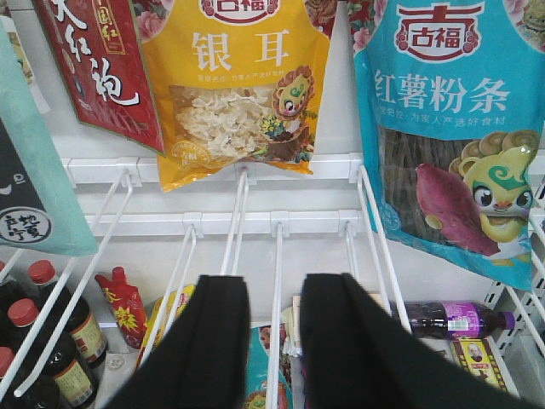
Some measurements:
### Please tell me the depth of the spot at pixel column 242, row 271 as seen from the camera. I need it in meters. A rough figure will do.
0.69 meters.

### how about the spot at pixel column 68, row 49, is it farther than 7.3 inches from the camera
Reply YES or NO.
YES.

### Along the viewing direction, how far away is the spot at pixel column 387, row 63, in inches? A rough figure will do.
16 inches.

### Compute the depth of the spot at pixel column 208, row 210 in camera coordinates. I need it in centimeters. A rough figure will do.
60 centimeters.

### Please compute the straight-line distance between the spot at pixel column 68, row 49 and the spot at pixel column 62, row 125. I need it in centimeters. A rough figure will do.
13 centimeters.

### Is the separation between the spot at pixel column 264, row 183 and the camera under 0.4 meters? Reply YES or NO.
NO.

